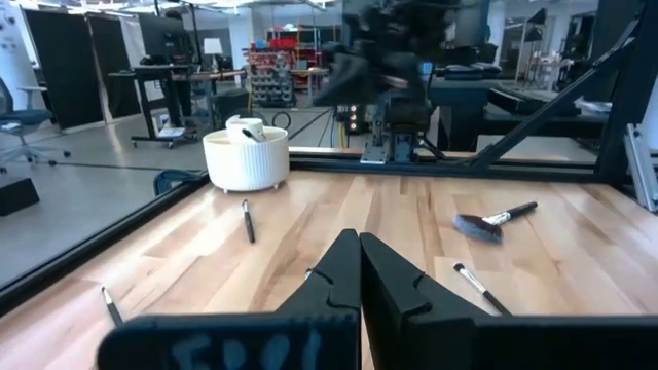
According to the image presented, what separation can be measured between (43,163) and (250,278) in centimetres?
439.6

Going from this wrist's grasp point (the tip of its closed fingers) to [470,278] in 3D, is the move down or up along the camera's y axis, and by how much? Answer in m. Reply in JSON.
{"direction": "down", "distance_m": 0.076}

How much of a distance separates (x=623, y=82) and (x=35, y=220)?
3.186 meters

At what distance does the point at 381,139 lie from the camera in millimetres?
648

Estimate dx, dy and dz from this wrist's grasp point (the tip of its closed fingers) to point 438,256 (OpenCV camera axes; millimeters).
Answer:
(115, 61, 281)

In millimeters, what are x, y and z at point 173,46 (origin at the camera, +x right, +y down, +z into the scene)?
(-1775, -1580, 3690)

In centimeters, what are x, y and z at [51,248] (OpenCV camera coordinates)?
(-171.7, 36.9, 201.7)

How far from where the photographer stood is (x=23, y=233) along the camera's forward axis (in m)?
2.180

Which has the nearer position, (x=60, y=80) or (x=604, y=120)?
(x=604, y=120)

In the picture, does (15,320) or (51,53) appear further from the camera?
(51,53)

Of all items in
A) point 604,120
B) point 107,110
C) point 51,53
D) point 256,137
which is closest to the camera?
point 256,137

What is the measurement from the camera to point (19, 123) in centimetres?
334.3

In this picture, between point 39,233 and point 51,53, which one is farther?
point 51,53

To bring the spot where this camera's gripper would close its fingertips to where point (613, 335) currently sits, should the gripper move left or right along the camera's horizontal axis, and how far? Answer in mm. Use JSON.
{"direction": "right", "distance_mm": 21}

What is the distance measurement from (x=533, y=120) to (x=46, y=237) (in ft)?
8.908

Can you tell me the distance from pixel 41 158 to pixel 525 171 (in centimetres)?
459.3

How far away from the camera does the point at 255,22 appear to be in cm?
463.0

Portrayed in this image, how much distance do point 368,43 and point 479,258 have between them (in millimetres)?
289

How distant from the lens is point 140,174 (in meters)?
3.202

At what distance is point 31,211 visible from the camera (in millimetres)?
2492

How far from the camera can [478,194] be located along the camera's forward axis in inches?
21.76

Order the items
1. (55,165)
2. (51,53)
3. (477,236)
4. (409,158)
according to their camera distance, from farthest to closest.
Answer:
(51,53)
(55,165)
(409,158)
(477,236)

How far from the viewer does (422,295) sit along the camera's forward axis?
0.214 ft

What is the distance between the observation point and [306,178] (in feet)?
2.118

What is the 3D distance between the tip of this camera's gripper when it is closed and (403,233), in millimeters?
345

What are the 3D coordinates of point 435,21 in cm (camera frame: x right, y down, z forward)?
(13.0, -21.0, 41.6)

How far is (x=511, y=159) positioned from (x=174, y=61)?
4005 millimetres
